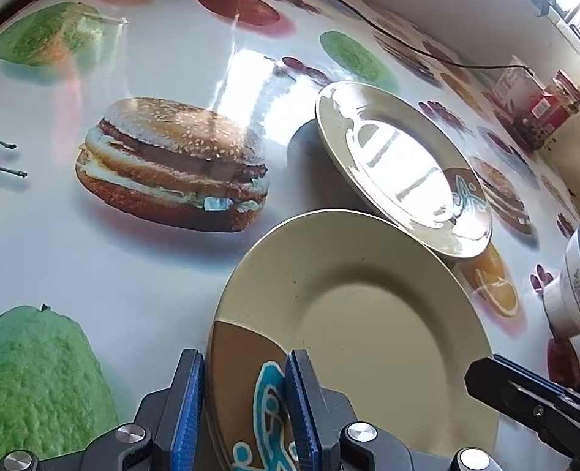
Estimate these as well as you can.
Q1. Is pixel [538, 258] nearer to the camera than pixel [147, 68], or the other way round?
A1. Pixel [147, 68].

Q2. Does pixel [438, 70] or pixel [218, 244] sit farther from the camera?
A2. Pixel [438, 70].

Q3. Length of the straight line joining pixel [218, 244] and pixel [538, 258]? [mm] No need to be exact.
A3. 315 mm.

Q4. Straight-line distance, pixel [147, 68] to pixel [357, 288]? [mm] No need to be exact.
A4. 176 mm.

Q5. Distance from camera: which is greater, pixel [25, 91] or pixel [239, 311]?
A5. Pixel [25, 91].

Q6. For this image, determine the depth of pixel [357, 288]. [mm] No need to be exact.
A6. 163 mm.

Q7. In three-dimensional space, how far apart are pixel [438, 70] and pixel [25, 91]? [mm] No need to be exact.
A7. 500 mm.

